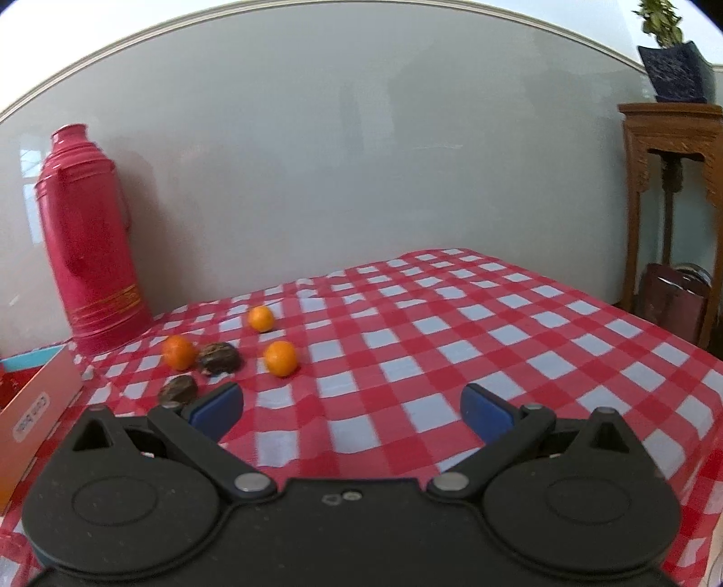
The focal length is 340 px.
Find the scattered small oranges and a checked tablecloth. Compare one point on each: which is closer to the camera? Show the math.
Scattered small oranges: pixel (280, 358), depth: about 28.6 cm
Checked tablecloth: pixel (452, 325), depth: about 33.5 cm
Comparison: 28.6 < 33.5
Closer: scattered small oranges
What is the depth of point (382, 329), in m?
0.356
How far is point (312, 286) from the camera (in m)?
0.530
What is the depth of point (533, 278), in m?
0.420
